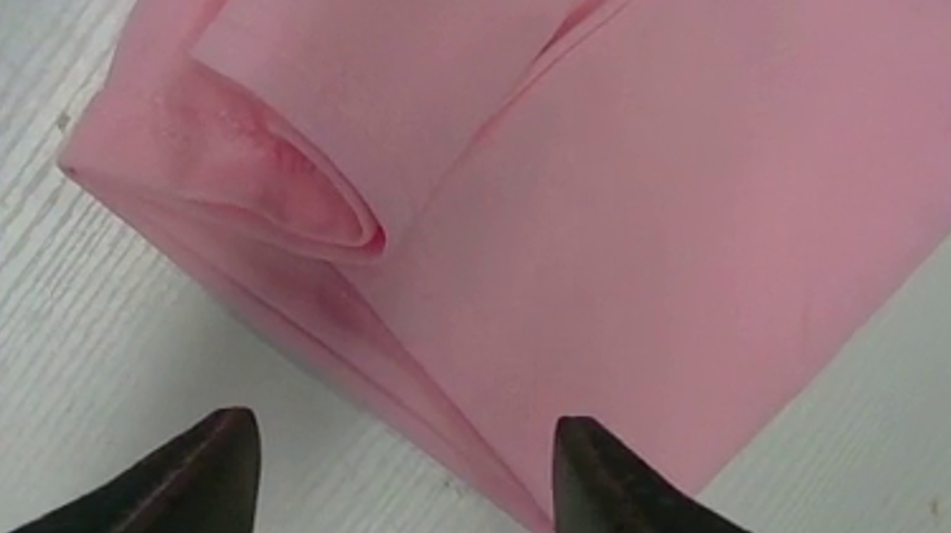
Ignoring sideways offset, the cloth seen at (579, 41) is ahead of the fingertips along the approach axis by 11.6 cm.
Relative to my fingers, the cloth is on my right.
